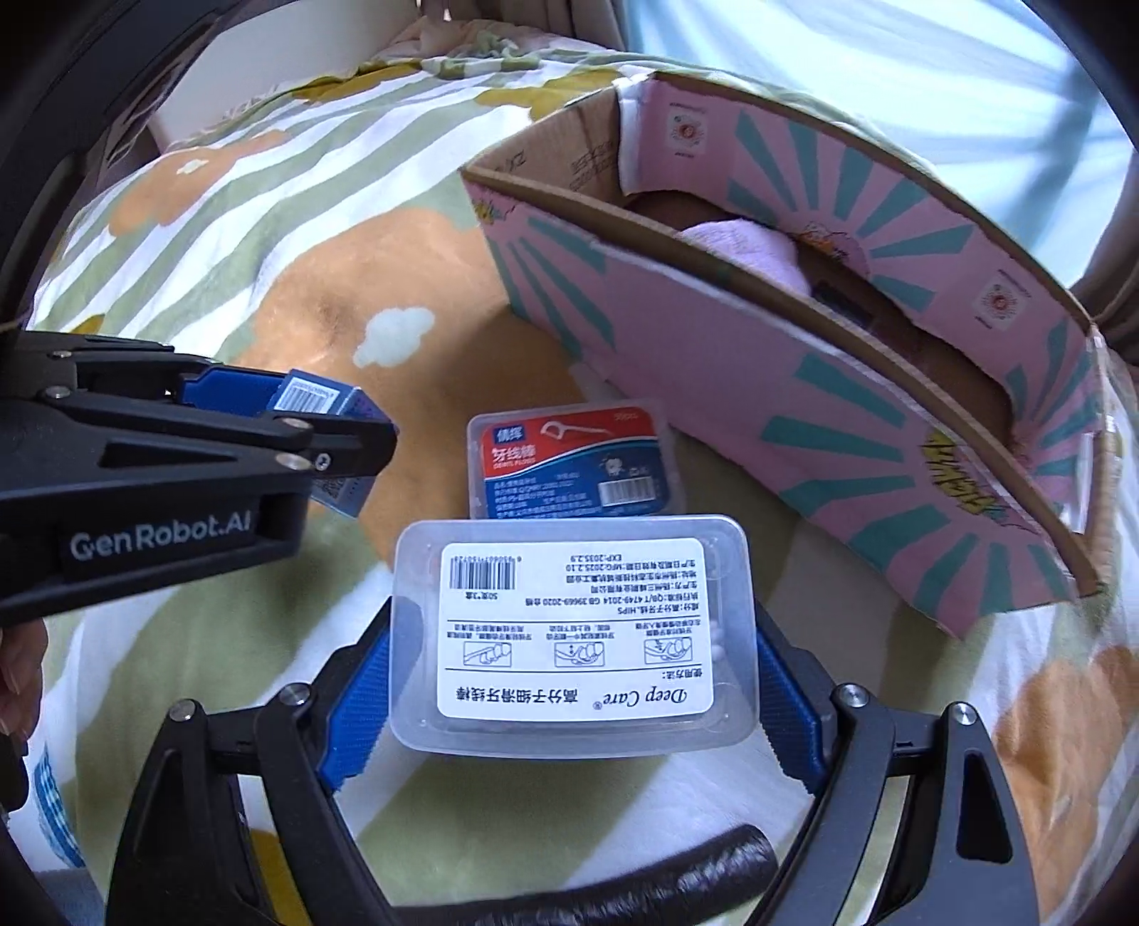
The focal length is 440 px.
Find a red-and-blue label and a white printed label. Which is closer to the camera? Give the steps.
Red-and-blue label: pixel (569, 464), depth ≈ 15.5 cm
White printed label: pixel (569, 627), depth ≈ 8.7 cm
Depths: 8.7 < 15.5
Closer to the camera: white printed label
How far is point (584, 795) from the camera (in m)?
0.129
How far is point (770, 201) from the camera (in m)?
0.211
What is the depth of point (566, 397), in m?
0.200
